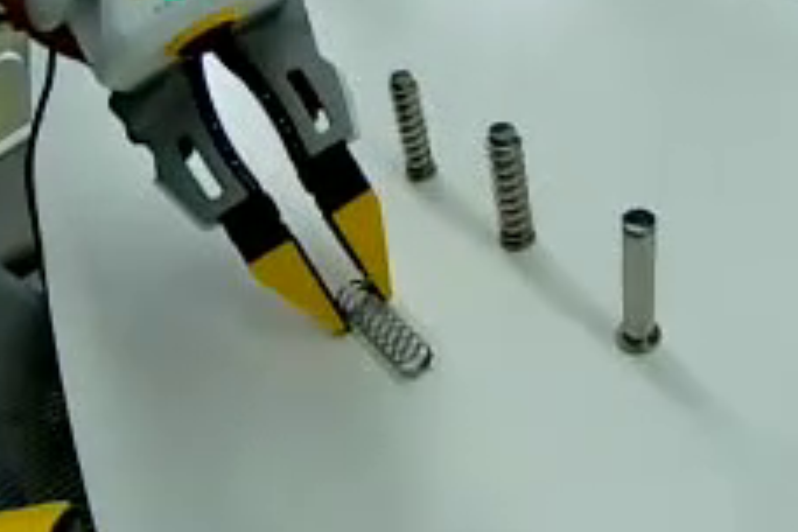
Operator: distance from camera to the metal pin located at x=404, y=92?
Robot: 14.0 inches.
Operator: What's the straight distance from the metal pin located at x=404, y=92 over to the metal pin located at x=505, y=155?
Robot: 3.1 inches.
